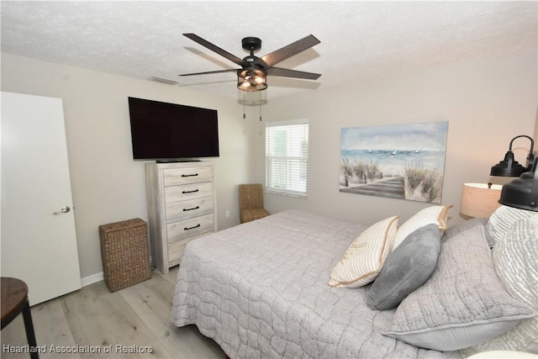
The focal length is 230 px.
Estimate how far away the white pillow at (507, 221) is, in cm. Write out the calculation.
Edge pixels: (489, 245), (537, 212)
Real size ≈ 34.3 cm
Size in pixels = √((537 − 489)² + (245 − 212)²) = 58 px
Distance = focal length × real size / size in pixels = 230 × 34.3 / 58 = 136.0 cm
